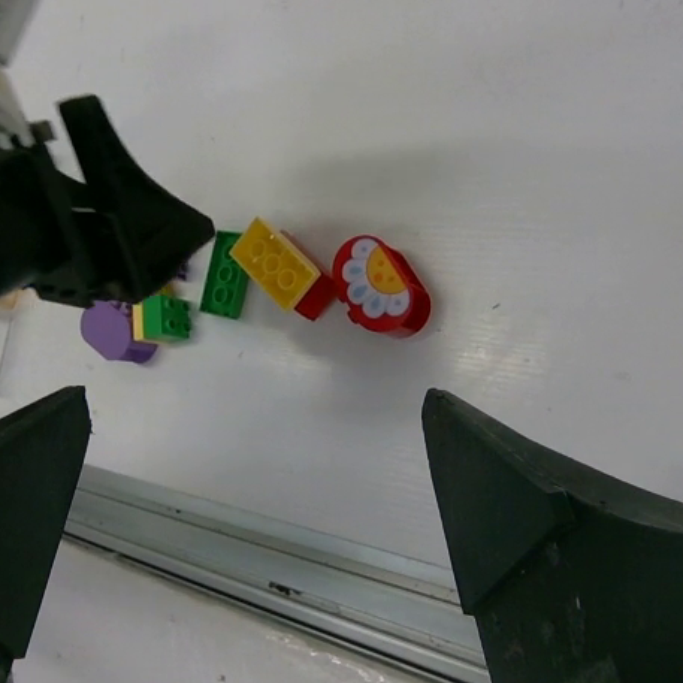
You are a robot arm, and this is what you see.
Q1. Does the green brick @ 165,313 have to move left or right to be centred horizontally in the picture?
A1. right

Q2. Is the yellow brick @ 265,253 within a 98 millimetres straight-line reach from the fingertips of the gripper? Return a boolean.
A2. false

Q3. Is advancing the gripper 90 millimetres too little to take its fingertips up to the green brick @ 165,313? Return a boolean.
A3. true

